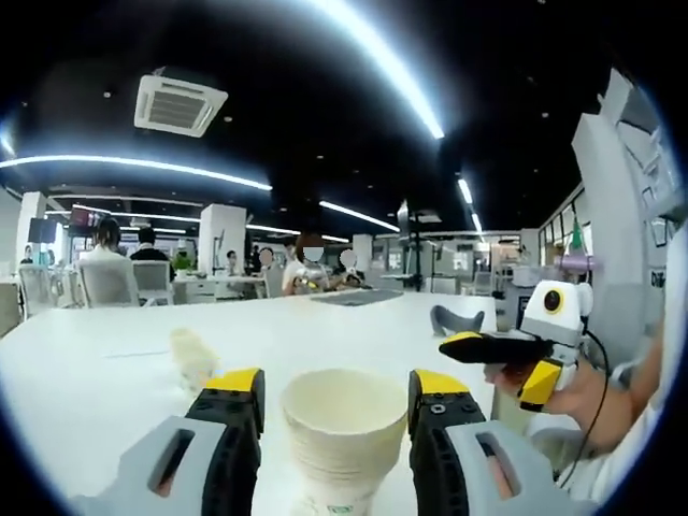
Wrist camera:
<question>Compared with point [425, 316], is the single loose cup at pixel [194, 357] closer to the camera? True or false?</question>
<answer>true</answer>
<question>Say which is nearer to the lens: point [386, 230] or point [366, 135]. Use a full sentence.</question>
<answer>Of point [366, 135] and point [386, 230], the one nearer the lens is point [366, 135].</answer>
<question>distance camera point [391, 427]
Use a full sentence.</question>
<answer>The depth at point [391, 427] is 9.5 cm.</answer>
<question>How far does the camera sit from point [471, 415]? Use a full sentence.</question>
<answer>Measured from the camera, point [471, 415] is 6.1 cm away.</answer>
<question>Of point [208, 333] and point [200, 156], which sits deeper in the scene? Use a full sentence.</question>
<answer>Between point [208, 333] and point [200, 156], the one lying at greater depth is point [200, 156].</answer>
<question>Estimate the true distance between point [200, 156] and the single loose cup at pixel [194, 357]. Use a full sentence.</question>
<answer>Point [200, 156] and the single loose cup at pixel [194, 357] are 354.3 cm apart.</answer>
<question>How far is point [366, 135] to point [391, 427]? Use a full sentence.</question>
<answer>The direct distance between point [366, 135] and point [391, 427] works out to 307.3 cm.</answer>
